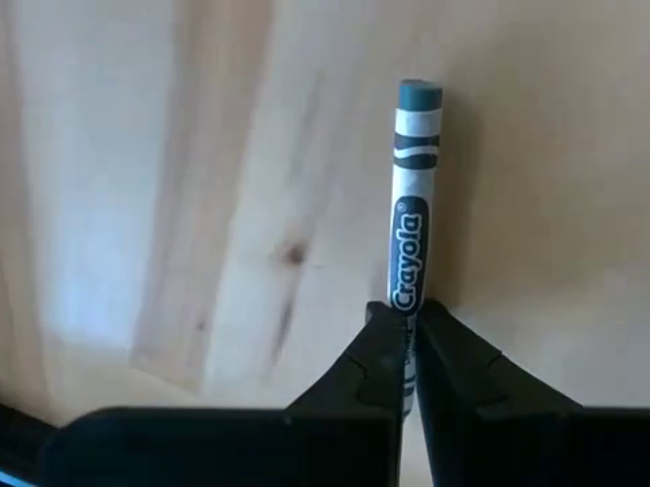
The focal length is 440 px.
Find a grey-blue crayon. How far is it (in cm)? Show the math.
Location: (419, 106)
Endpoints: (403, 401), (420, 80)
Size in pixels = √((420 - 403)² + (401 - 80)²) = 321 px
True size ≈ 5.6 cm
Depth = focal length × true size / size in pixels = 440 × 5.6 / 321 = 7.7 cm
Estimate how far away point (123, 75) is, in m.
0.096
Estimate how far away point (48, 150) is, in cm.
10.9
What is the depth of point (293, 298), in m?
0.115
